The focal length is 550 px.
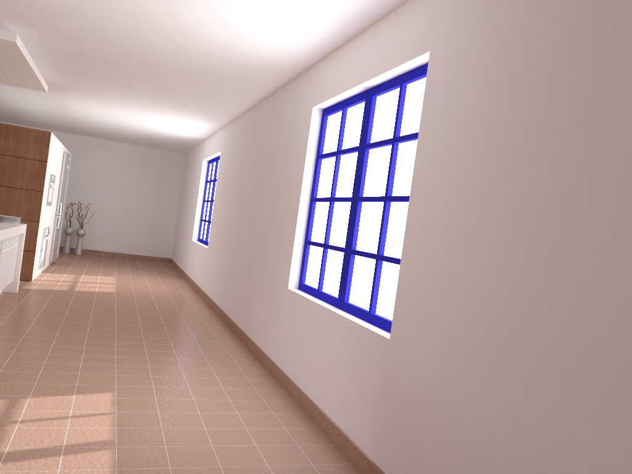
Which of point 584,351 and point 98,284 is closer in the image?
point 584,351

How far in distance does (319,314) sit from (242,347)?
1.78m

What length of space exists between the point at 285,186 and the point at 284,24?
1.48 m

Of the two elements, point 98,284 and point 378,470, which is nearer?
point 378,470

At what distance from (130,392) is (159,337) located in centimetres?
162

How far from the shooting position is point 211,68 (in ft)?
16.0

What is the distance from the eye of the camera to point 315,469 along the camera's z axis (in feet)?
9.04

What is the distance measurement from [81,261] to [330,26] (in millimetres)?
8284

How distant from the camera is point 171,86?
19.1ft

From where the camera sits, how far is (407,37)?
9.62ft

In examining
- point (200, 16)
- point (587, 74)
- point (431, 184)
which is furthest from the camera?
point (200, 16)

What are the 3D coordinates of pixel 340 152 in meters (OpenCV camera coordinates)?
(0.17, -0.59, 3.86)

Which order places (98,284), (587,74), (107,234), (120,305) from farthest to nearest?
(107,234) → (98,284) → (120,305) → (587,74)

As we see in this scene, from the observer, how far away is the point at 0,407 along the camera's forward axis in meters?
2.98

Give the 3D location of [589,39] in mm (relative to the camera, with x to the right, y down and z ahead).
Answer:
(874, -633, 1751)

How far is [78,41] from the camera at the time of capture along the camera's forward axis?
4.63m

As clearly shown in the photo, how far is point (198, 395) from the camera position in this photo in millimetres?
3623

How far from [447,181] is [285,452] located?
1.66 meters

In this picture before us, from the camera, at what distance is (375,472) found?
8.70 ft

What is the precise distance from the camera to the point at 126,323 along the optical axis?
18.2 feet

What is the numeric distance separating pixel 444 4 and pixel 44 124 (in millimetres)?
10049

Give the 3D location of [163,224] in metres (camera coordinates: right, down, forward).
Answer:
(-3.45, -0.27, 12.35)
